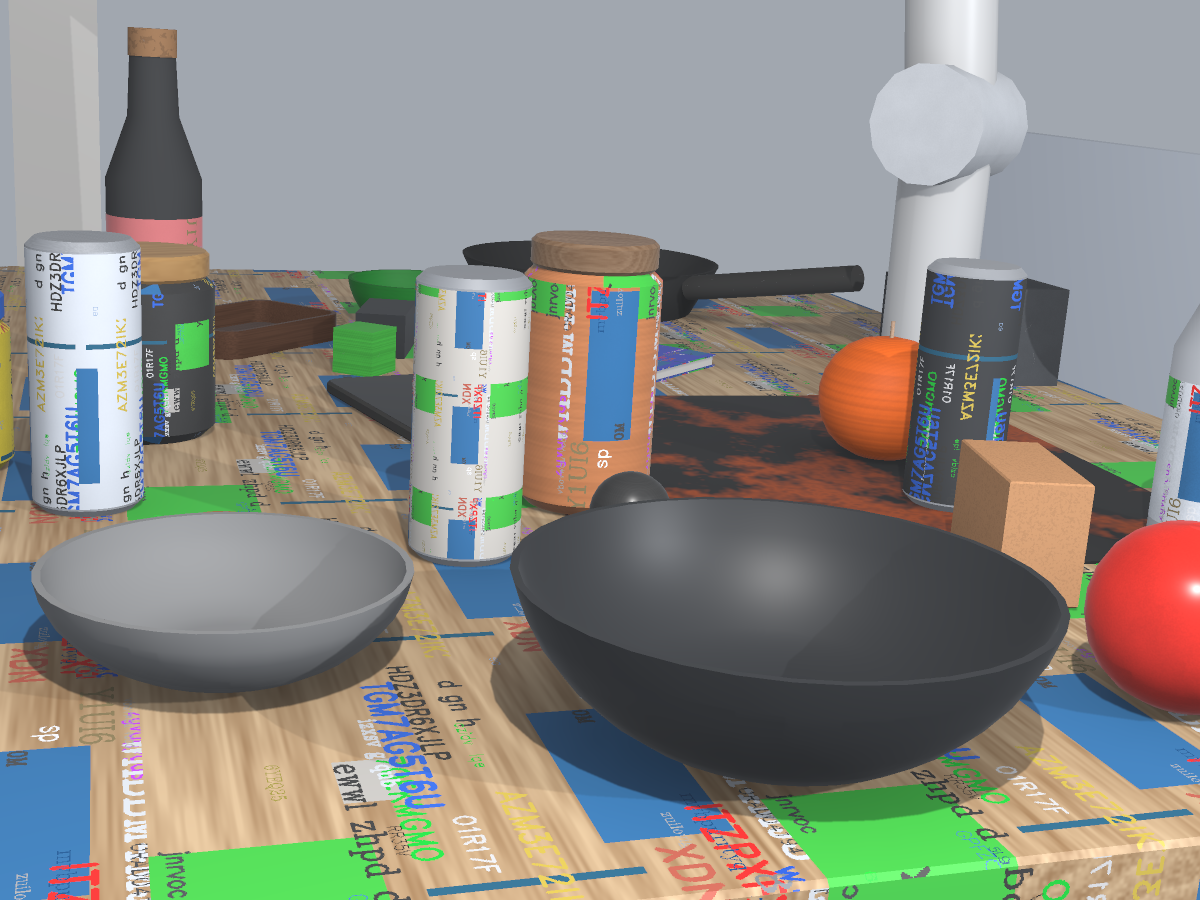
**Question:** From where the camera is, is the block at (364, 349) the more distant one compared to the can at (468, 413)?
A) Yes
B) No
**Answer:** A

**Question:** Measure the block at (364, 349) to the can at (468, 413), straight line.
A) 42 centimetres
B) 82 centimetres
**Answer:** A

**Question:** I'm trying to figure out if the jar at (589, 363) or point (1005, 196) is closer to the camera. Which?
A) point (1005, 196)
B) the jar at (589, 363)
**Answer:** B

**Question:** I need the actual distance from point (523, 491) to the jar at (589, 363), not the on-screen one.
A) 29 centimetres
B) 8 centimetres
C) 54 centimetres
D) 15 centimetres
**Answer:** B

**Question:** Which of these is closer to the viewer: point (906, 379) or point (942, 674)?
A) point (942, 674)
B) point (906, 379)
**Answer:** A

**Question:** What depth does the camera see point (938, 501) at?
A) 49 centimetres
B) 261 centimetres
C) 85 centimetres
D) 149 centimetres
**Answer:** C

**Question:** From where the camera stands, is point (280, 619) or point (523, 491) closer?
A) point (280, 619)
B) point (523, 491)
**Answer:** A

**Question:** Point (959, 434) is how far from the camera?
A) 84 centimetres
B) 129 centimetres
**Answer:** A

